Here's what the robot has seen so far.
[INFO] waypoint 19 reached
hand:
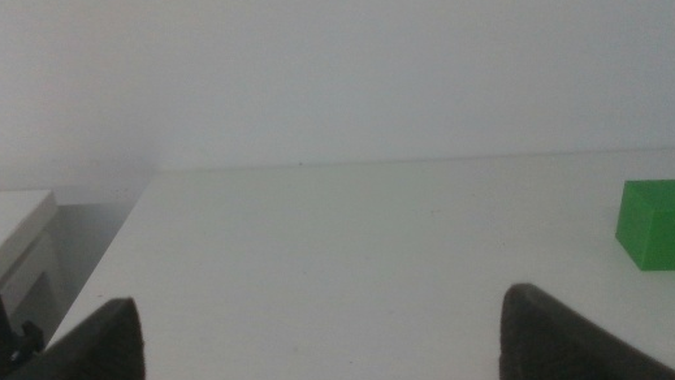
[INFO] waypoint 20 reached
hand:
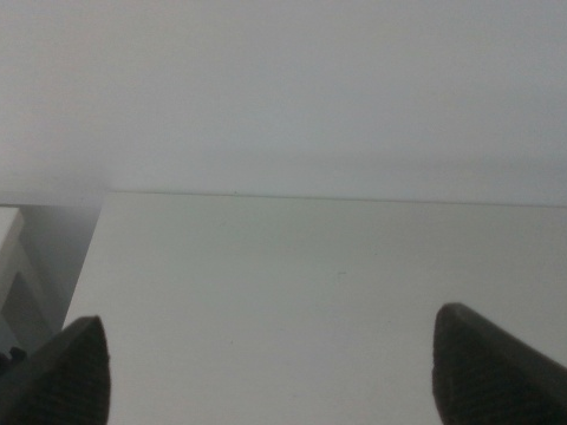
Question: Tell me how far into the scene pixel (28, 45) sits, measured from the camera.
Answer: 544 millimetres

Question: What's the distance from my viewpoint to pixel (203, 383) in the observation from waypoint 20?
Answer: 513 millimetres

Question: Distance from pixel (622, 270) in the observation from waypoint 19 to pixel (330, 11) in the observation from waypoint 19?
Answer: 354 millimetres

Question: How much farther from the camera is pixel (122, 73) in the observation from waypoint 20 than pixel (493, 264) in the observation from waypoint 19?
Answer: 97 millimetres

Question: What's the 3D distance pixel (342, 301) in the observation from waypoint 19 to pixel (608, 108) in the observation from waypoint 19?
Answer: 389 millimetres

